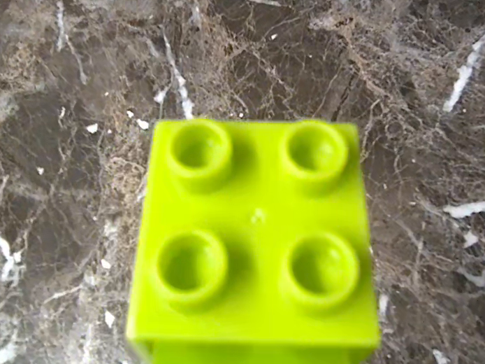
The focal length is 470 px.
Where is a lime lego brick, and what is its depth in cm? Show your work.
Position in the image: (255, 307)
Endpoints: (146, 357), (366, 357)
Size in pixels = 366 - 146 = 220 px
Actual size ≈ 3.0 cm
Distance = focal length · actual size / size in pixels = 470 · 3.0 / 220 = 6.4 cm
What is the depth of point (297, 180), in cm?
6.8
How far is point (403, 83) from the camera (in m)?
0.26
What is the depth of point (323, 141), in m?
0.07
